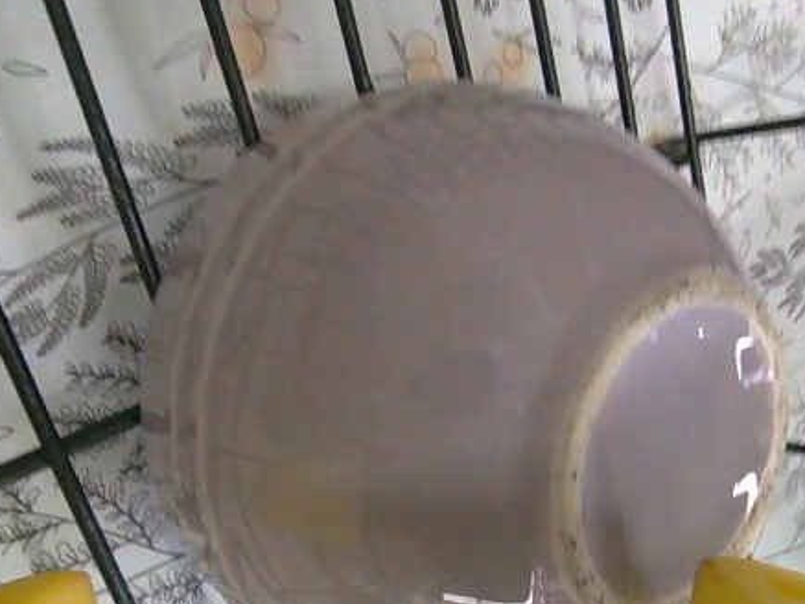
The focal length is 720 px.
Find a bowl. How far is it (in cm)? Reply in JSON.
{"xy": [466, 404], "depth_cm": 8.6}
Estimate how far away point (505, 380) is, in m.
0.09
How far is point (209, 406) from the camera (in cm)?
10.1
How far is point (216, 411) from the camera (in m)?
0.10
